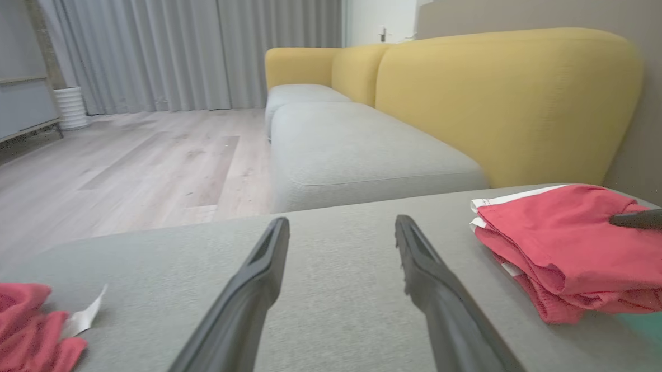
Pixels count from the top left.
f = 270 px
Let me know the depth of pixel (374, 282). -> 27.6 centimetres
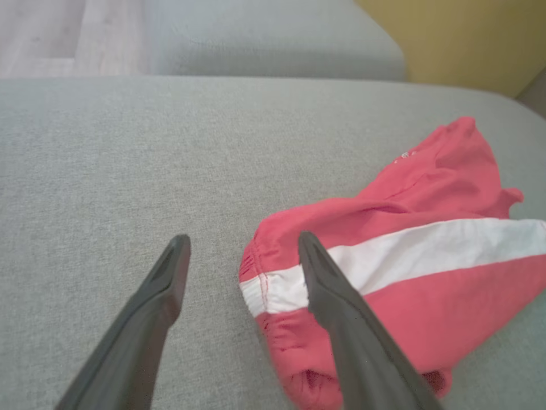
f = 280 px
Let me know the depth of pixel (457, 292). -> 18.1 centimetres
